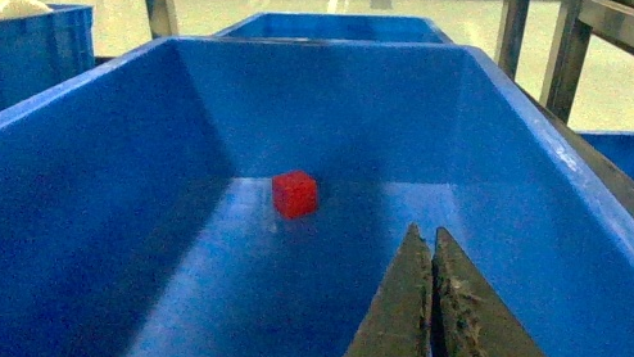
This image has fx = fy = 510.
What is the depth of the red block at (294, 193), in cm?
53.3
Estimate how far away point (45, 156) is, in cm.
34.5
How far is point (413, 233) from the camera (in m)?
0.106
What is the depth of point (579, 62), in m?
0.958
